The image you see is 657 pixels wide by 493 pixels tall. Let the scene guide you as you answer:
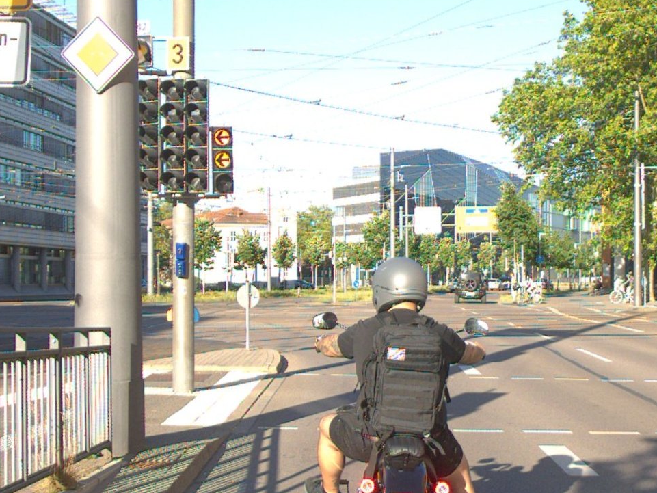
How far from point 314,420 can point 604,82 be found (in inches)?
2102

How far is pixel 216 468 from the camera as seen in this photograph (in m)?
8.82

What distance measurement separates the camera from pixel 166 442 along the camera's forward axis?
9570 millimetres

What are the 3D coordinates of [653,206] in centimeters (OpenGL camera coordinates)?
(1948, 232, -6538)

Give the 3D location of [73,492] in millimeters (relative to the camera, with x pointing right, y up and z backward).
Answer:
(-1556, -1434, -6806)

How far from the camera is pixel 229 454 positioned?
9.38m

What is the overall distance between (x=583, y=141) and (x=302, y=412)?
5139 centimetres

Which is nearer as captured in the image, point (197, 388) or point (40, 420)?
point (40, 420)

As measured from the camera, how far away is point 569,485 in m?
8.15

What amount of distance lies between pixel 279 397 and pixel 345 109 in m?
19.4

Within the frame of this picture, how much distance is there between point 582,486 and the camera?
26.5ft

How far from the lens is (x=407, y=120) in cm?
2989

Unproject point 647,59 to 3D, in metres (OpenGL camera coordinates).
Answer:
(17.79, 9.96, -60.96)

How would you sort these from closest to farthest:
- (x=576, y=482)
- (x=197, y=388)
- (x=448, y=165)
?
1. (x=576, y=482)
2. (x=197, y=388)
3. (x=448, y=165)

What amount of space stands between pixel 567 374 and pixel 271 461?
9285mm

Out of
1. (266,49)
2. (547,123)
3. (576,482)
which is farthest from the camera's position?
(547,123)

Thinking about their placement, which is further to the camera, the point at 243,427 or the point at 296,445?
the point at 243,427

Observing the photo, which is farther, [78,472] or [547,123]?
[547,123]

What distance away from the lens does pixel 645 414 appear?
12327 mm

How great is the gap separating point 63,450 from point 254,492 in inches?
58.0

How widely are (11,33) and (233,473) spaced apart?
424 cm

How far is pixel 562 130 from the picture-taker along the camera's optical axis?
61.9m

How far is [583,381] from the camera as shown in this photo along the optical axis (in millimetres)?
16187
